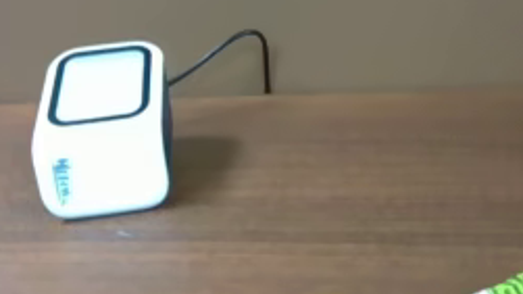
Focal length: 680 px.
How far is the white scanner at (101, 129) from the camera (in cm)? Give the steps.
Physical size ≈ 9.1 cm
Opposite edges: (34, 136), (169, 123)
Apparent size = √((169 - 34)² + (136 - 123)²) = 136 px
Distance from the camera = focal length · physical size / apparent size = 680 · 9.1 / 136 = 45.5 cm
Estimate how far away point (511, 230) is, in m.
0.427
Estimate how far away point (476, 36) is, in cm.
60.5
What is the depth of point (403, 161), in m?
0.516
